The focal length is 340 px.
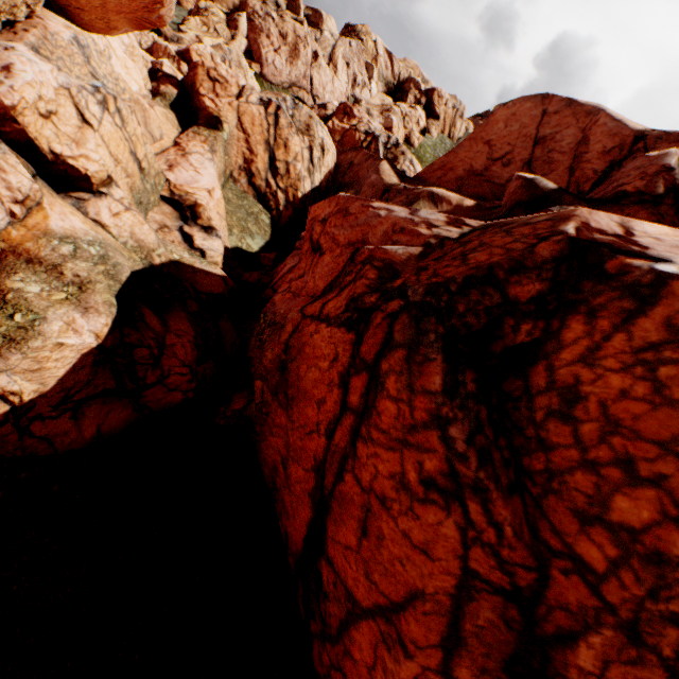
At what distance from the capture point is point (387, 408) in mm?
7051

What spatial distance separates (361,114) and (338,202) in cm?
2846

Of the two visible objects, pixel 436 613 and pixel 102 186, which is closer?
pixel 436 613

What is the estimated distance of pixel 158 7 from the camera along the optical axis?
14391mm

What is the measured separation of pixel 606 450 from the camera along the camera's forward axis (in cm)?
535

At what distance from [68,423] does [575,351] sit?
12.8 meters

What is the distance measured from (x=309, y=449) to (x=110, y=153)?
13.2 metres

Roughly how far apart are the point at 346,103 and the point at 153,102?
64.2 ft

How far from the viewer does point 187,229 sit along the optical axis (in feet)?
56.8

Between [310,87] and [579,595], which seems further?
[310,87]

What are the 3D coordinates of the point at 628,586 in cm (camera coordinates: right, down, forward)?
(402, 343, 472)

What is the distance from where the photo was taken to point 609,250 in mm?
6254

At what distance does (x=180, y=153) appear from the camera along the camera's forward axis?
67.6 feet

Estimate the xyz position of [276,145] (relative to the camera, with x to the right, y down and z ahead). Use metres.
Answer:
(-4.60, -14.10, 24.72)

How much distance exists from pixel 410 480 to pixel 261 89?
3867 cm

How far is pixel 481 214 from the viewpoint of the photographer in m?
20.1

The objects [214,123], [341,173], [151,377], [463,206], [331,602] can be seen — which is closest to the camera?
[331,602]

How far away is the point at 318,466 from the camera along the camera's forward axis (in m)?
8.90

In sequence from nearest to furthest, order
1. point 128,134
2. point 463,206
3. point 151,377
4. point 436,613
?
point 436,613 → point 151,377 → point 128,134 → point 463,206

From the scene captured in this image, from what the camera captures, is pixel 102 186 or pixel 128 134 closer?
pixel 102 186

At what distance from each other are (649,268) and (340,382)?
253 inches

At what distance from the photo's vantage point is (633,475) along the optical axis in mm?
4992

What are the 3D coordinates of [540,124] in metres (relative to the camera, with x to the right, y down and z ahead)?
(15.97, -17.07, 26.97)
